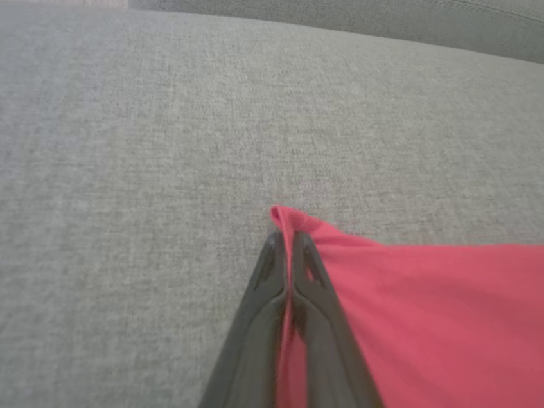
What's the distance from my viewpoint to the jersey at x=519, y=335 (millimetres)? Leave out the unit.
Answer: 88
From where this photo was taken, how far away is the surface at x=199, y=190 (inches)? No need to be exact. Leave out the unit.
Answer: 4
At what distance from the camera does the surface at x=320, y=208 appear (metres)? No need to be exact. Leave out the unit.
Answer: 0.10
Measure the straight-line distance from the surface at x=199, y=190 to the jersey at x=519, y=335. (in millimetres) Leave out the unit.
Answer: 108
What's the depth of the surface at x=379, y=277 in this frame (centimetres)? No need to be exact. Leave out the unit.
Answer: 9
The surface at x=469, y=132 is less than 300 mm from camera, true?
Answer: Yes.
